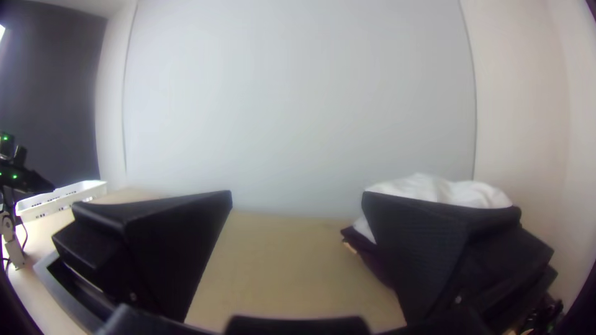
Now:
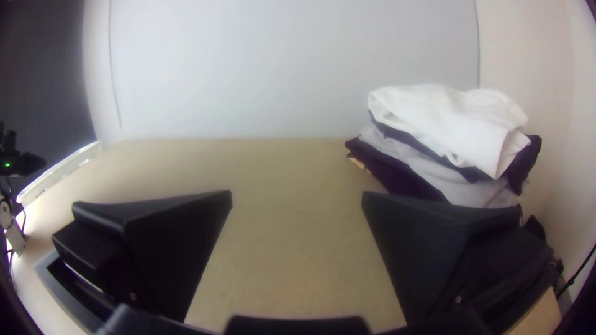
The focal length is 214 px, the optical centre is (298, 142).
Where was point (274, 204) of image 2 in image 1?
[274, 283]
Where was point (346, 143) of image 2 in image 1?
[341, 231]
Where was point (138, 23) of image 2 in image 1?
[153, 73]
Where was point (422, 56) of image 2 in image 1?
[420, 137]
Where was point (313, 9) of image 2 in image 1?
[320, 91]
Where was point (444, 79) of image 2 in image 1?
[441, 157]
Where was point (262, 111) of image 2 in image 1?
[265, 185]
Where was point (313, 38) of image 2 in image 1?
[319, 120]
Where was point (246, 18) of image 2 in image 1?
[257, 94]
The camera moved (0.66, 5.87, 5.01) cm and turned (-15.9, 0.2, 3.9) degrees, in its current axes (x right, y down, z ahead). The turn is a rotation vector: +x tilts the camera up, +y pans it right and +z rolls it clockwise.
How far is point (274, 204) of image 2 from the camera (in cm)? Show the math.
Match in image 1: (274, 283)
Lens distortion: too large to triangulate
Depth ≈ 32.0 cm
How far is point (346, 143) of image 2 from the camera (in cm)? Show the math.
Match in image 1: (341, 231)
Lens distortion: too large to triangulate
Depth ≈ 41.4 cm
